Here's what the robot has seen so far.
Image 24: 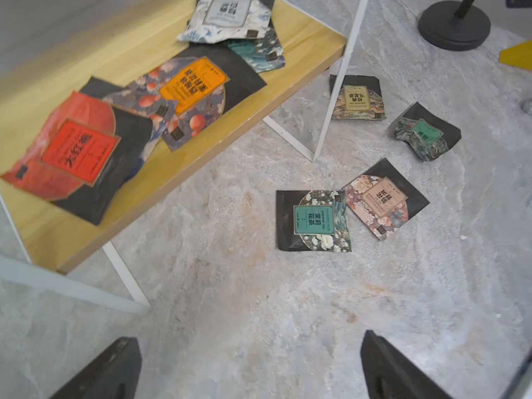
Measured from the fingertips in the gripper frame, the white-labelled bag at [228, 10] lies 0.02 meters to the left, 0.12 meters up and 0.21 meters forward.
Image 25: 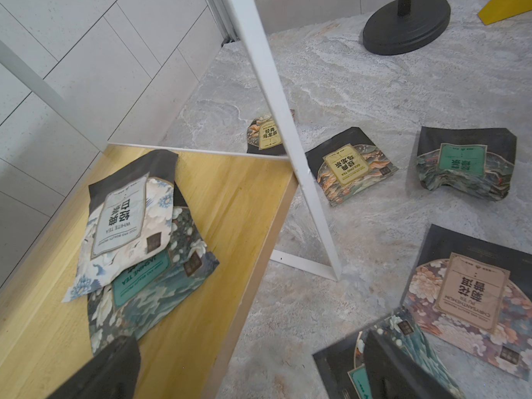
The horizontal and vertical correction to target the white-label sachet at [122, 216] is 0.08 meters to the left and 0.01 meters up.
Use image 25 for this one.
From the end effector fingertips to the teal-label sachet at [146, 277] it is 0.06 meters.
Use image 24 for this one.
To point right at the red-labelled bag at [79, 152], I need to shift 0.12 meters to the left and 0.04 meters up.
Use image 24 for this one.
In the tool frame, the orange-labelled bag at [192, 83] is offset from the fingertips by 0.05 meters to the left, 0.07 meters up and 0.15 meters forward.
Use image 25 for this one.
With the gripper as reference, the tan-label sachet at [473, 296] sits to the right.
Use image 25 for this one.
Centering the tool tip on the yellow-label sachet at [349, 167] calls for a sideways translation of 0.11 meters to the right.
